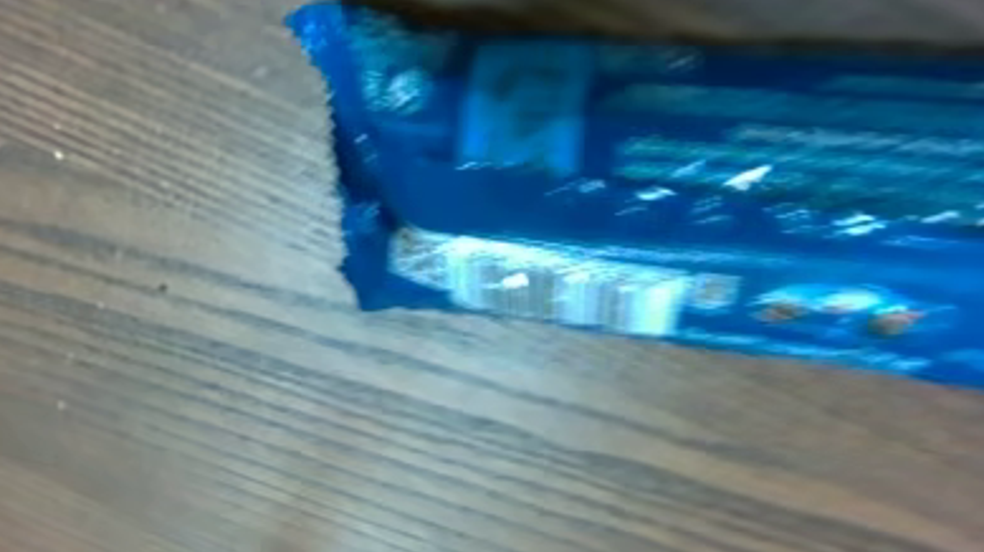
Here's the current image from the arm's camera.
If the blue packet at (896, 213) were stacked directly on top of the barcode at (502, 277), which way would the blue packet at (896, 213) have to shift sideways in the image: left or right? Answer: left
In a copy of this image mirrored left-to-right, is the blue packet at (896, 213) to the right or left of the barcode? Answer: left
